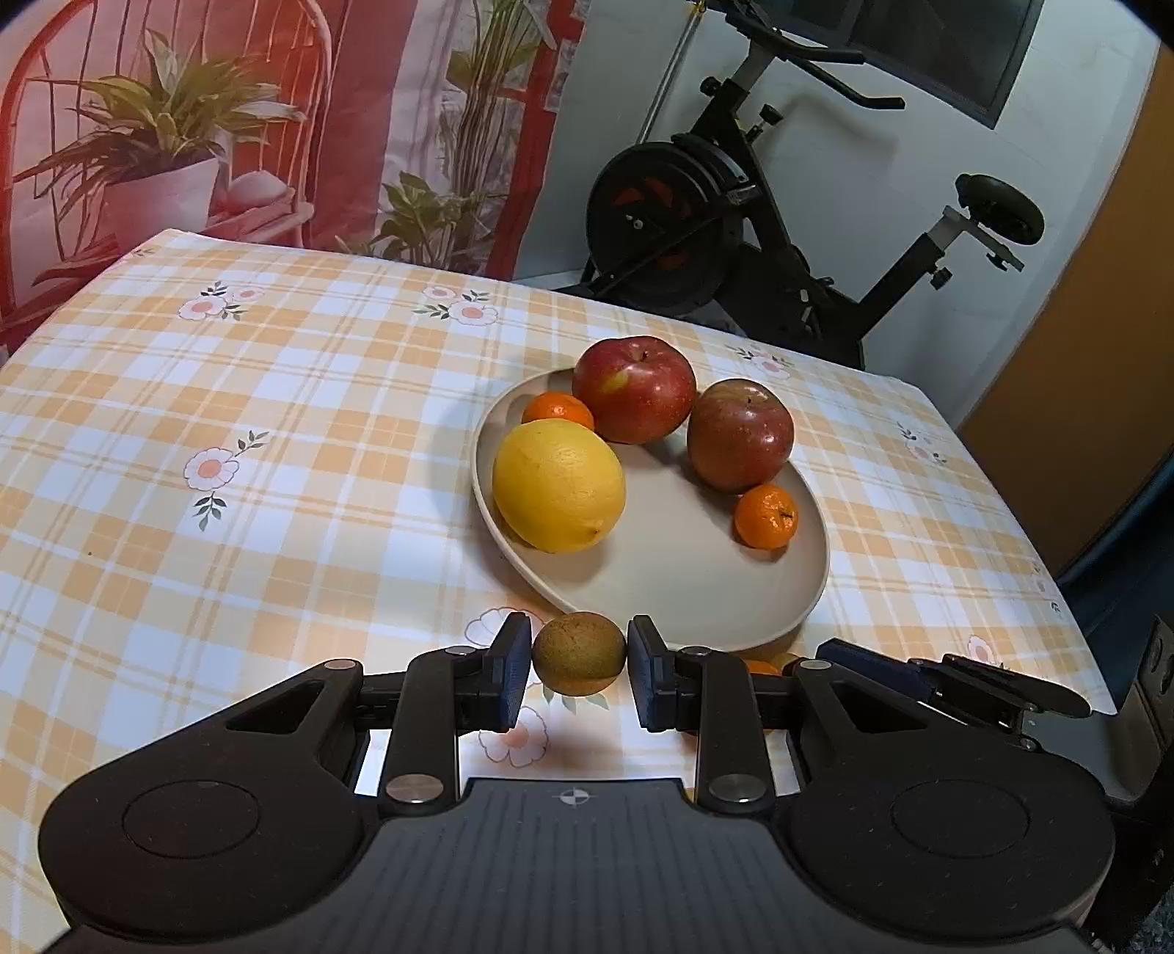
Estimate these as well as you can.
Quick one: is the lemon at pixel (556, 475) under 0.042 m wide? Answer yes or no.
No.

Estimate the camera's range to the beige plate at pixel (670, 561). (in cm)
Close to 27.2 cm.

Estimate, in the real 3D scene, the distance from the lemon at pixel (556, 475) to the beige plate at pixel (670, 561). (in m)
roughly 0.084 m

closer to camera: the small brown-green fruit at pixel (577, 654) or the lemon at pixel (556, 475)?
Closer: the small brown-green fruit

